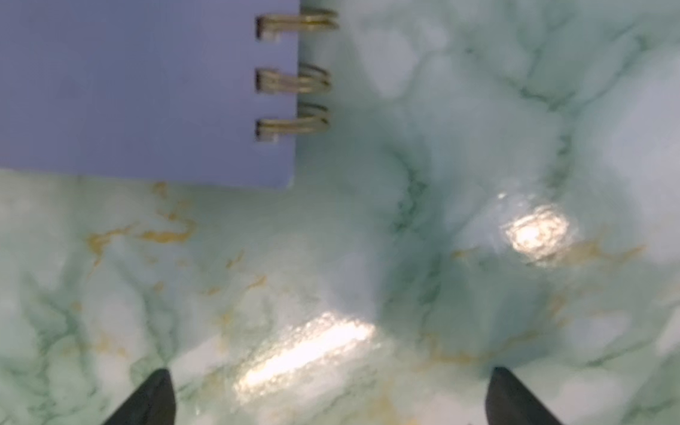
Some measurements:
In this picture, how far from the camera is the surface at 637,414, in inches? roughly 4.4 in
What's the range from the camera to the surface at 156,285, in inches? roughly 4.0 in
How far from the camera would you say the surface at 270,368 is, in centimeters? roughly 11.0 cm
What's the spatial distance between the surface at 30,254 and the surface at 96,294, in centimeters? roughly 1.9 cm
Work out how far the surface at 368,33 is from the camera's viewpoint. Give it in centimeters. roughly 8.0 cm
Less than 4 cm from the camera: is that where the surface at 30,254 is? no
